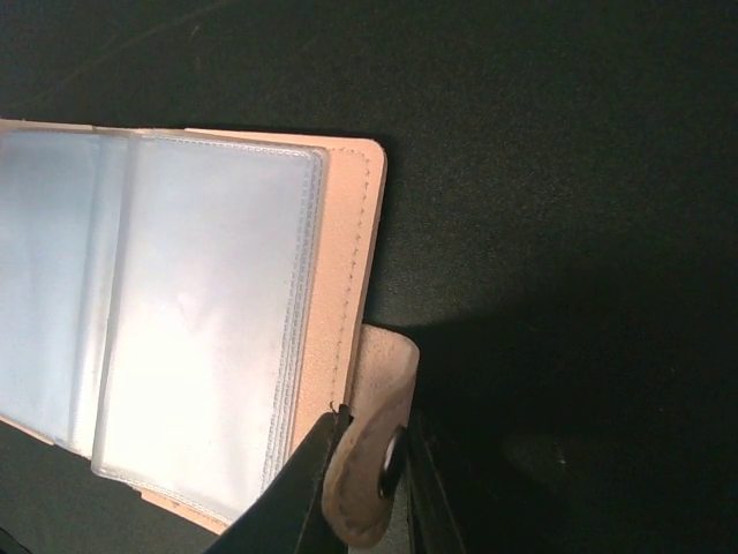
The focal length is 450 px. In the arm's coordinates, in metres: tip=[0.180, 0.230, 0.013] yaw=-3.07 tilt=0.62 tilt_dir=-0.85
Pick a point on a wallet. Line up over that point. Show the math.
Wallet: pixel (186, 268)
Spot straight below the gripper: (377, 435)
Gap right in the image ≈ -0.054 m
Gap up in the image ≈ 0.037 m
Image right, in the arm's axes = (cos(yaw), sin(yaw)) = (cos(-3.07), sin(-3.07)) = (-0.997, -0.072)
Image up, in the arm's axes = (-sin(yaw), cos(yaw)) = (0.072, -0.997)
Move = gap right · image right + gap up · image up = -0.054 · (-0.997, -0.072) + 0.037 · (0.072, -0.997) = (0.057, -0.033) m
Goal = tip + move = (0.180, 0.230) + (0.057, -0.033) = (0.237, 0.197) m
Length of the move = √(0.057² + (-0.033)²) = 0.066 m
Lined up already (within 0.02 m)? 0.066 ≥ 0.02, so no
